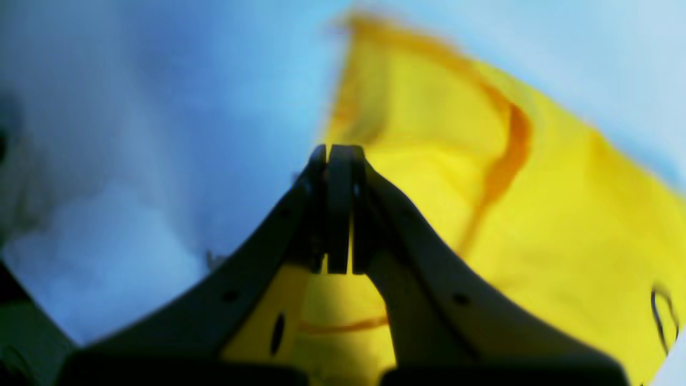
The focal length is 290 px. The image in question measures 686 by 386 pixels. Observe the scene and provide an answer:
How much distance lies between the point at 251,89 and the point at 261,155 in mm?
50

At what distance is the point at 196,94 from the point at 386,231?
215 mm

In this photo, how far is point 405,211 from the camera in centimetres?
8.3

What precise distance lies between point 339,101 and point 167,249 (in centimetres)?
18.3

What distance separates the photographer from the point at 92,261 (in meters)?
0.258

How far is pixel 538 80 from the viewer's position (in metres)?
0.181

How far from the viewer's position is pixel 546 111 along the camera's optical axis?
0.598 feet

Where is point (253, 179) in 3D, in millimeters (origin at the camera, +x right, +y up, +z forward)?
(-69, 10, 224)

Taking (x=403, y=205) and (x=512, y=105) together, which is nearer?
(x=403, y=205)

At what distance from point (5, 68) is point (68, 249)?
18.0 cm

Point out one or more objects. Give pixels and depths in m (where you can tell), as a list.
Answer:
- table (133, 134): 0.242 m
- t-shirt (536, 214)

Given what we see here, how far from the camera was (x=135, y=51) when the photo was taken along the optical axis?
23.8 centimetres

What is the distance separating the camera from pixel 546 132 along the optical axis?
184mm

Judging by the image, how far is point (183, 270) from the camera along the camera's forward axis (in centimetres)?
23.9

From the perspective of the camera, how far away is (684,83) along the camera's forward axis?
0.166 m

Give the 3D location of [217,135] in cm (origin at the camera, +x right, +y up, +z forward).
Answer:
(-9.8, 4.5, 22.8)

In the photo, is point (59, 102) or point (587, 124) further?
point (59, 102)

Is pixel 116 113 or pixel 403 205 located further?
pixel 116 113
